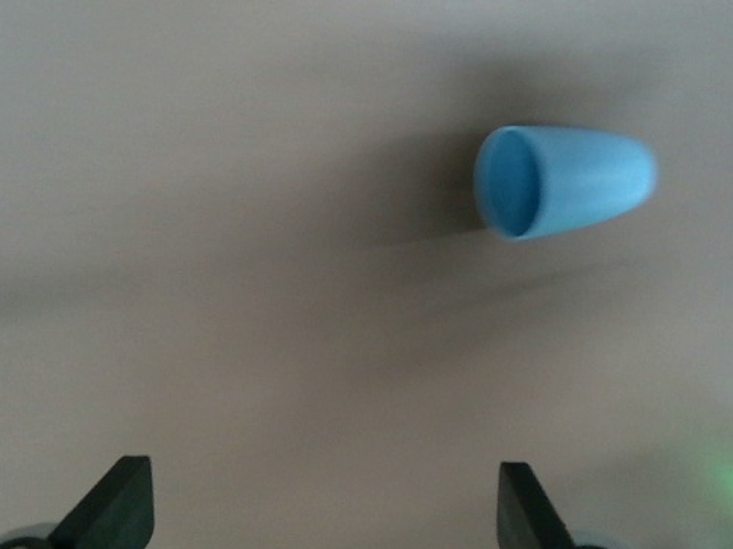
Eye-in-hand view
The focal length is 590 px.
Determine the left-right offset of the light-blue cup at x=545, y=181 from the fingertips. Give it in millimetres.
To line the gripper up with the light-blue cup at x=545, y=181, it needs to move 119 millimetres right.

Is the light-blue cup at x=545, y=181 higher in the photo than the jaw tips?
Yes.

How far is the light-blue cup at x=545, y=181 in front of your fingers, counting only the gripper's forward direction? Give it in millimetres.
For the fingertips to be even with the light-blue cup at x=545, y=181, the arm must advance 198 millimetres.

